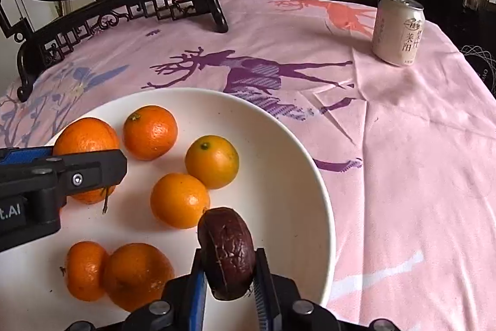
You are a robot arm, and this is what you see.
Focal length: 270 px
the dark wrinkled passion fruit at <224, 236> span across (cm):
2.1
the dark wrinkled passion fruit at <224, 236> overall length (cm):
3.9
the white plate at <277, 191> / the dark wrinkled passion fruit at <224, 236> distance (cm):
7.7
